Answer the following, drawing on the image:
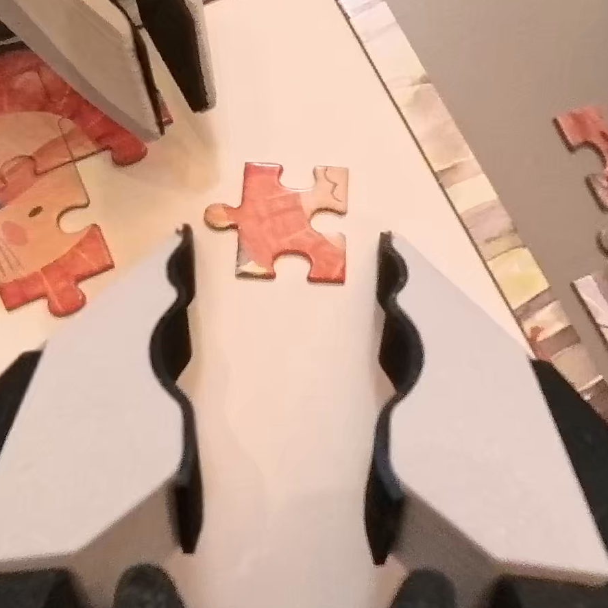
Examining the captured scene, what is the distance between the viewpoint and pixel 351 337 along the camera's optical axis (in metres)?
0.15

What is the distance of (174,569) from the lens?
5.46 inches

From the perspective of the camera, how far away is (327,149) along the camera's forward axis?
161 millimetres

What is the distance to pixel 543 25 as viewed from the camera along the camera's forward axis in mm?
171

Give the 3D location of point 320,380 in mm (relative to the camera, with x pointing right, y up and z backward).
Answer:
(4, -20, -149)

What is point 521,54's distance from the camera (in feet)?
0.55

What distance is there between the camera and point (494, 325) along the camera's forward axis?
99 mm

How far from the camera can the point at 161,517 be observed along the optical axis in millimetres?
70

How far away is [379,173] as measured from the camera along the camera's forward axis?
0.526 ft

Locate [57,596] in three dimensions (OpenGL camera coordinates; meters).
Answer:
(-0.027, -0.031, -0.060)

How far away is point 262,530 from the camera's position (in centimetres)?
14.1
